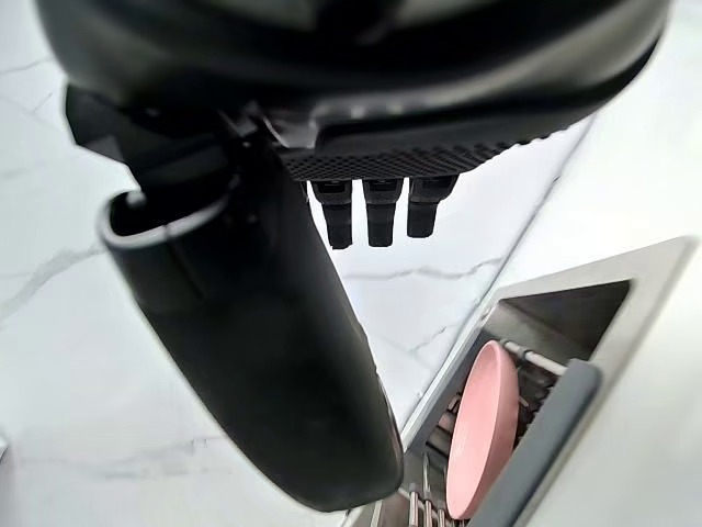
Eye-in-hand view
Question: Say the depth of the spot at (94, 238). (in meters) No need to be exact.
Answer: 0.63 meters.

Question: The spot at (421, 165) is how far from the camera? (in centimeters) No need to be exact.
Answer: 7 centimeters.

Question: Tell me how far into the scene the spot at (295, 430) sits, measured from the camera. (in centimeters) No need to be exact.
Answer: 7 centimeters.

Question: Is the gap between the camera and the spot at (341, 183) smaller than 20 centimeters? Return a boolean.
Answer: True

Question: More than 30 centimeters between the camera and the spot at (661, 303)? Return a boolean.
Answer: False

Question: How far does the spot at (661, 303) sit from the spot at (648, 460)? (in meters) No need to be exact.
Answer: 0.08 meters.

